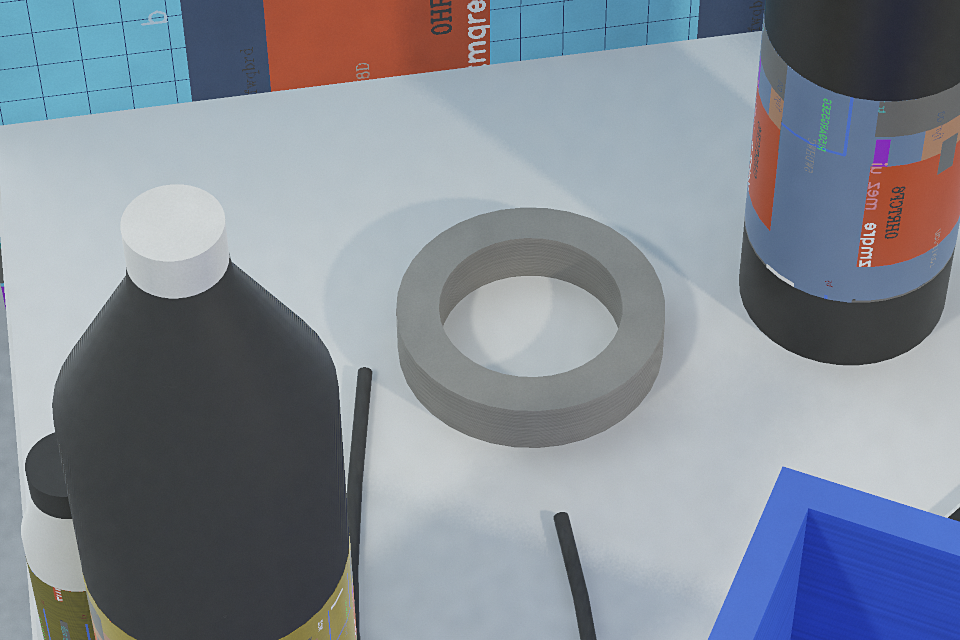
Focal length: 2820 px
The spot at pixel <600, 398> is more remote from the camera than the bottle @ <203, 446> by 12.0 inches.
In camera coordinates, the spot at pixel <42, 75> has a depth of 49.2 inches.
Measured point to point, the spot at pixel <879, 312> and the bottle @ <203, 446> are 15.9 inches apart.
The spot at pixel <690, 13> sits 50.7 inches from the camera.
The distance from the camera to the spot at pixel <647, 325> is 45.5 inches.
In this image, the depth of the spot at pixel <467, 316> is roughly 46.9 inches.
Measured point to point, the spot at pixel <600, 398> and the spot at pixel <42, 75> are 11.9 inches apart.
